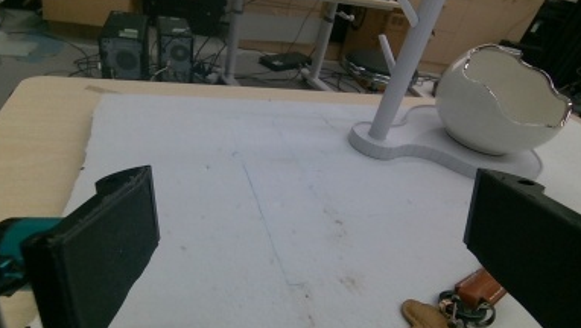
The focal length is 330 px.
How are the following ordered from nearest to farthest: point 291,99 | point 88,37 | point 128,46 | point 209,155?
point 209,155 → point 291,99 → point 128,46 → point 88,37

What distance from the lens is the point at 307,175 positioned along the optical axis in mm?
310

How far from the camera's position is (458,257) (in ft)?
0.872

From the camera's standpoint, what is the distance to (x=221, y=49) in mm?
2274

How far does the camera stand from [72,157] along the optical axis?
0.284 meters

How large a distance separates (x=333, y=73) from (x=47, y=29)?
197.4 centimetres

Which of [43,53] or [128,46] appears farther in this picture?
[43,53]

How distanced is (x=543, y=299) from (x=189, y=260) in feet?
0.605

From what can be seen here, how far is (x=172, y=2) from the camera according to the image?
2.364 metres

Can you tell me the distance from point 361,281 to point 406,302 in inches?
1.22

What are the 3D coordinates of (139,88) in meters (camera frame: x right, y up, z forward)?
(-0.195, 0.097, 0.417)

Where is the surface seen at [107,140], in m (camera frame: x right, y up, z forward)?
(-0.164, 0.021, 0.289)

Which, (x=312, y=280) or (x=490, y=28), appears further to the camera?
(x=490, y=28)

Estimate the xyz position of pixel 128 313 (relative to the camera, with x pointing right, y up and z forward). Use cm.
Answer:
(-8.8, -8.1, 17.5)

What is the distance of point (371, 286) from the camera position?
0.225 m

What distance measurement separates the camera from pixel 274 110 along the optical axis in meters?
0.405

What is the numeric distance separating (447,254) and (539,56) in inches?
131.24

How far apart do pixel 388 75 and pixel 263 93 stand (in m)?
0.926

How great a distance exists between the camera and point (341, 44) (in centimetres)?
261.7

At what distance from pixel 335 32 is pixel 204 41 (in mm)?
1000

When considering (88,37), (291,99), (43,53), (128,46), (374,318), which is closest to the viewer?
(374,318)

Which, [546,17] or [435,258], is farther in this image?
[546,17]

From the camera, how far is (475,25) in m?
2.660
